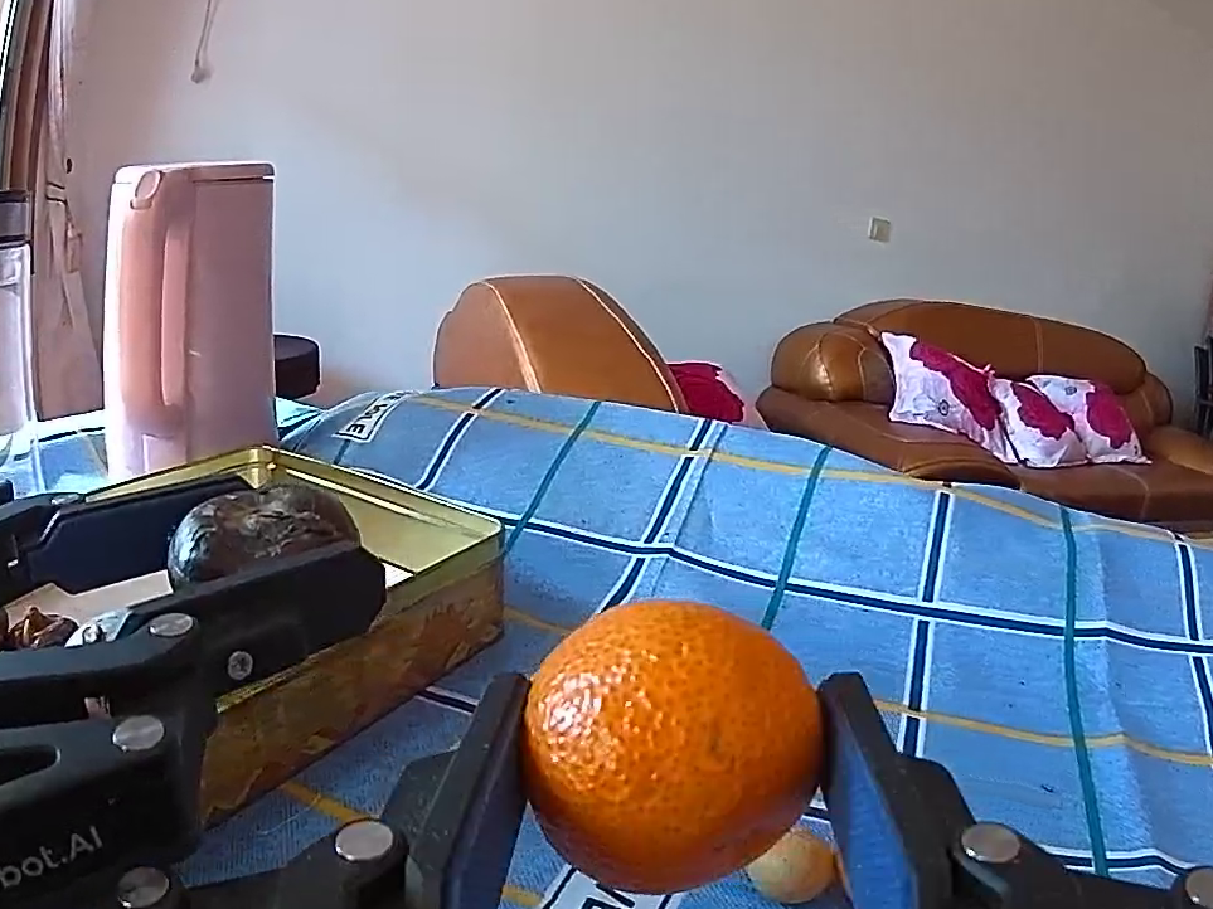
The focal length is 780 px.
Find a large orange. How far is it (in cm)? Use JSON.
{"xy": [671, 737], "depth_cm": 9.4}
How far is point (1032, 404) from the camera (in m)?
2.479
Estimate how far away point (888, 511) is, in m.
0.414
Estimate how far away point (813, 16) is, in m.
2.444
